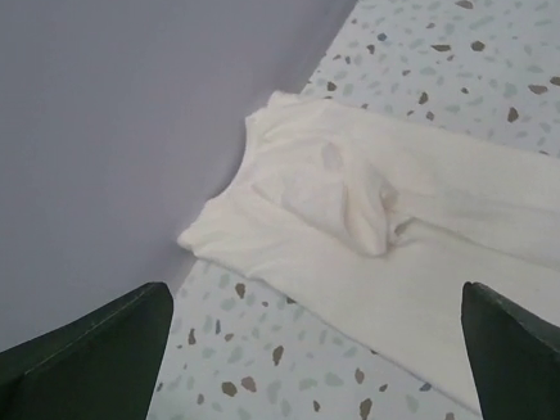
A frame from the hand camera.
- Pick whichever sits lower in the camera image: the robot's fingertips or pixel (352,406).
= pixel (352,406)
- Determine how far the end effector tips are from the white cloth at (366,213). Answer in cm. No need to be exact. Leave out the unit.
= 39
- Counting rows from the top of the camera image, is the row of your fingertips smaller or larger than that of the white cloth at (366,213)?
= larger
